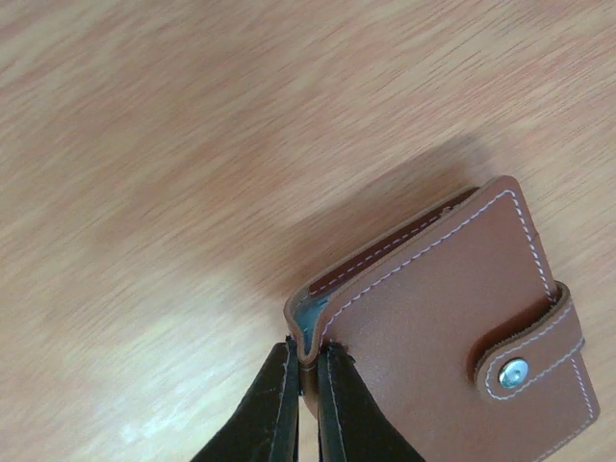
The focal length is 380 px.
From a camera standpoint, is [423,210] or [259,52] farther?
[423,210]

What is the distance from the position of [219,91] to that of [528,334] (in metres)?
0.102

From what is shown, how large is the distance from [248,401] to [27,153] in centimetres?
7.5

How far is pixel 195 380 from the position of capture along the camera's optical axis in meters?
0.114

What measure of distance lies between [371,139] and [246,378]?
80 mm

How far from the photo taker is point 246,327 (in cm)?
11.1

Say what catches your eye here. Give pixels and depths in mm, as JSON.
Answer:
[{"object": "metal stud", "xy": [513, 372], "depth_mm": 104}, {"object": "card holder", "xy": [452, 318], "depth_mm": 96}]

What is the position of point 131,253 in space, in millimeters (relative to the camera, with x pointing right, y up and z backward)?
(-45, -7, -98)

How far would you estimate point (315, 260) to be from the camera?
10.7cm

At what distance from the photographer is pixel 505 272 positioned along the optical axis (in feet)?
0.324

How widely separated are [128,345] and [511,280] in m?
0.107

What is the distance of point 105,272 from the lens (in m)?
0.098

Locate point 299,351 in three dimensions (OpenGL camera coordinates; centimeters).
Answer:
(-0.1, -2.9, -8.7)

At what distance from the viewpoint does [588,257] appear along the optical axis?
12.4cm

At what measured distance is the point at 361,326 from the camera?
0.294 ft

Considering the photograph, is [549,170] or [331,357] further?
[549,170]

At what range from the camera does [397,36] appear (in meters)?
0.091

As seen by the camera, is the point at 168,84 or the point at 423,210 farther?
the point at 423,210
